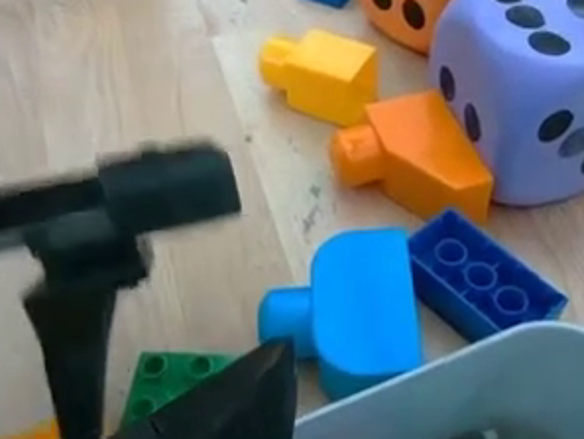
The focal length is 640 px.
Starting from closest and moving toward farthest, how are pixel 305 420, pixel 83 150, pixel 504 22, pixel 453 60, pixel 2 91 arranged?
pixel 305 420 → pixel 504 22 → pixel 453 60 → pixel 83 150 → pixel 2 91

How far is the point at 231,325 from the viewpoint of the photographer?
261 millimetres

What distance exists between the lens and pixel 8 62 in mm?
381

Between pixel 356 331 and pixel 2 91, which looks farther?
pixel 2 91

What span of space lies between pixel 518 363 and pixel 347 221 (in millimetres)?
137

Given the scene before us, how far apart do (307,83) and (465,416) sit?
194 millimetres

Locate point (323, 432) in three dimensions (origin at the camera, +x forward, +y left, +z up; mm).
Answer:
(154, -8, -52)

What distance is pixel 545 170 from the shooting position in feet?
0.860

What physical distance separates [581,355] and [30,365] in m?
0.203

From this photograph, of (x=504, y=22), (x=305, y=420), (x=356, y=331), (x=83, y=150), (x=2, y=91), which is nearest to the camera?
(x=305, y=420)

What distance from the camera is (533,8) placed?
0.833ft

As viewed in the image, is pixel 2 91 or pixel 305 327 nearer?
pixel 305 327

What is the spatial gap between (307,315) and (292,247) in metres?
0.057

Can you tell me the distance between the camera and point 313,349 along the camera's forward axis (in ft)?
0.767

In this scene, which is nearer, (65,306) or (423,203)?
(65,306)

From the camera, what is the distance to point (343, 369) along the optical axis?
0.697 feet

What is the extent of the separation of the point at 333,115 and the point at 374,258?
0.111m

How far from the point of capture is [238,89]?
35.4 cm

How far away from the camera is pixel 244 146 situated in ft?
1.070

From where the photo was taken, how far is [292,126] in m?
0.332

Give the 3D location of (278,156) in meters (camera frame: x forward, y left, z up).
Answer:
(0.319, 0.005, 0.030)

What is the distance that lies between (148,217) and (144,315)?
0.116 m

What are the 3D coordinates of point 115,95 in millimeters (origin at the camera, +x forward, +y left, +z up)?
(358, 89, 64)
